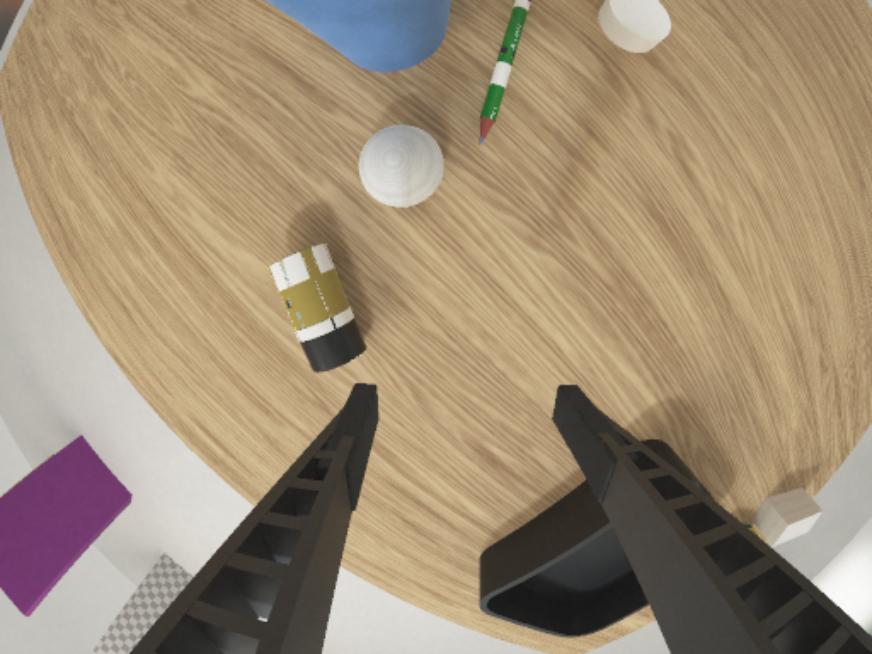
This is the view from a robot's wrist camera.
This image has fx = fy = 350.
To line the hand up with the ball at (401, 166), how far left or right, and how far up or down? Tell me briefly. -> Approximately 2.5 centimetres to the left and 8.4 centimetres up.
Move the jaws to point at the cap at (634, 22): how far each way? Answer in a sentence. -> Move 9.5 centimetres to the right and 18.1 centimetres up.
What does the arm have to do, in the gripper's frame, to bring its fingertips to the battery at (317, 309)? Answer in a sentence. -> 6.8 centimetres to the left, 2.0 centimetres up and 5.6 centimetres forward to get there.
How far apart are the jaw tips and the pen at (503, 67)? Tell me briefly. -> My estimate: 16.2 centimetres.
Given the gripper's current pointing direction, how far ahead of the fingertips is point (203, 220)? Tell me briefly. -> Approx. 9.5 centimetres.
